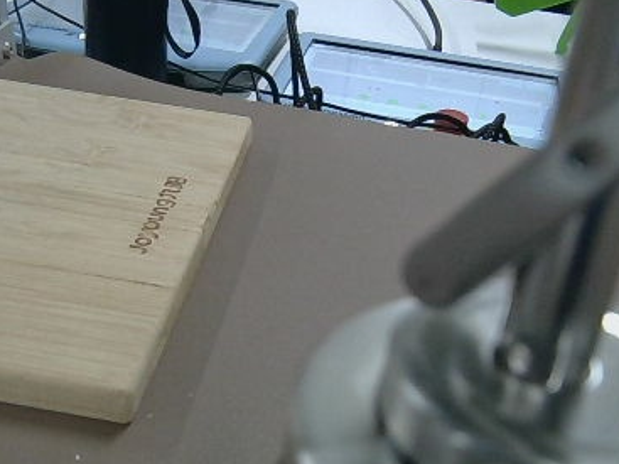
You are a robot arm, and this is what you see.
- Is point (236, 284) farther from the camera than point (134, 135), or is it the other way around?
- Point (134, 135).
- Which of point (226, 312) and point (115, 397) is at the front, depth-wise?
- Point (115, 397).
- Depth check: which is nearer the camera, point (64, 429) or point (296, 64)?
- Point (64, 429).
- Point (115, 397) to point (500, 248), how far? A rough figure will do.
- Approximately 17 centimeters.
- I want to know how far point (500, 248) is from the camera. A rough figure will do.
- Approximately 15 centimeters.
